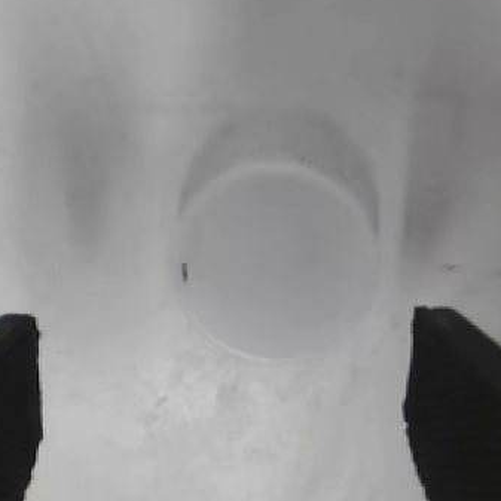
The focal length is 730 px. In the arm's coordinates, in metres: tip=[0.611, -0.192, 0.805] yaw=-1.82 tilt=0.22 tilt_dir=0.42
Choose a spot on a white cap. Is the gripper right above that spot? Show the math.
White cap: at (277, 254)
Where the gripper would land: (240, 304)
Offset right in the image ~ 0.007 m
Offset up in the image ~ 0.011 m
Image right, in the arm's axes = (cos(yaw), sin(yaw)) = (cos(-1.82), sin(-1.82)) = (-0.247, -0.969)
Image up, in the arm's axes = (-sin(yaw), cos(yaw)) = (0.969, -0.247)
Move = offset right * image right + offset up * image up = 0.007 * (-0.247, -0.969) + 0.011 * (0.969, -0.247) = (0.009, -0.009) m
New position = tip + move = (0.611, -0.192) + (0.009, -0.009) = (0.620, -0.201) m
Distance to move = sqrt(0.009**2 + (-0.009)**2) = 0.013 m
Lined up (within 0.02 m)? 0.013 < 0.02, so yes
